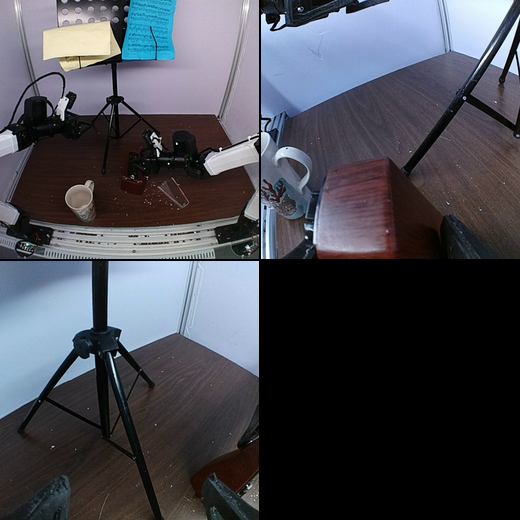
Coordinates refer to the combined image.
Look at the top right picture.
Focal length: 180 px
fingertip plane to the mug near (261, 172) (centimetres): 9
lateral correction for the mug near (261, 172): left
